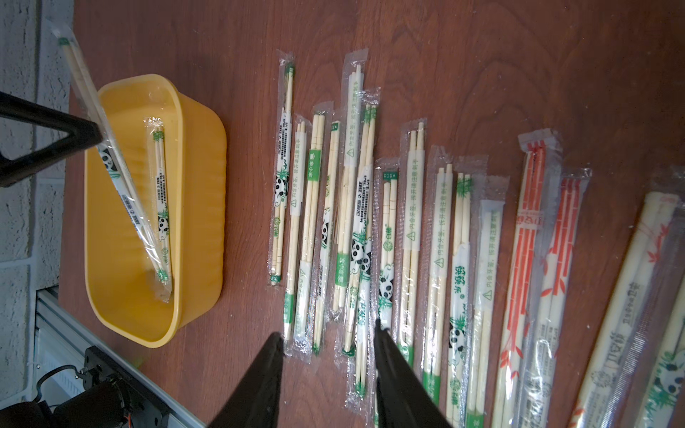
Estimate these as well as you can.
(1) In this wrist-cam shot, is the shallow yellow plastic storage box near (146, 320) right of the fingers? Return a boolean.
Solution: false
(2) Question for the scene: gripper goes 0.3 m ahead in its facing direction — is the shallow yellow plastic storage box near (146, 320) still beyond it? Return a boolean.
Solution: false
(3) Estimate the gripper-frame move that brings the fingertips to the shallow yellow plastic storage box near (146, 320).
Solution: left: 0.207 m / down: 0.130 m / forward: 0.123 m
